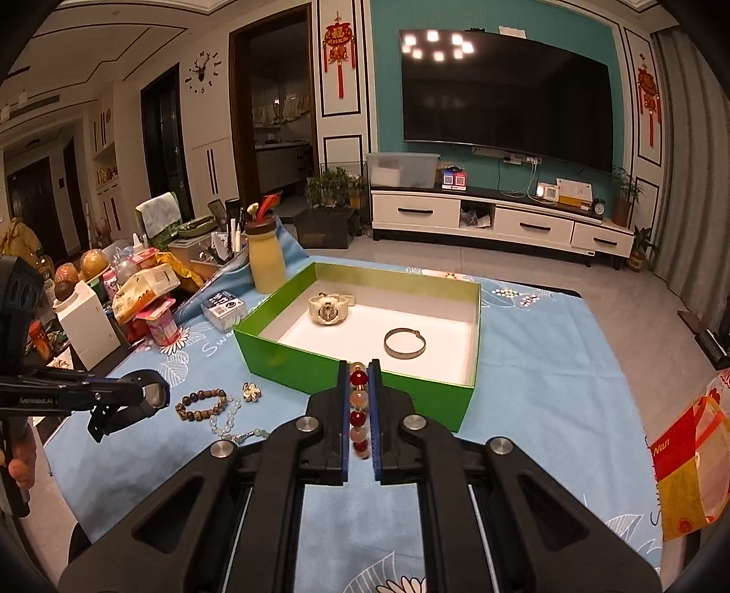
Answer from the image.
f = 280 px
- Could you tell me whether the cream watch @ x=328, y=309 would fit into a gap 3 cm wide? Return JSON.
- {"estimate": false}
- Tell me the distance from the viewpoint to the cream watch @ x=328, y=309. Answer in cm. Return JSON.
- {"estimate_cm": 42.4}
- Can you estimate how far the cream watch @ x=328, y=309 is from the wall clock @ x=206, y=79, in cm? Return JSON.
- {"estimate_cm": 308.0}
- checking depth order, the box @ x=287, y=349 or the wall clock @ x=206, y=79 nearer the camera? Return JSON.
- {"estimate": "box"}
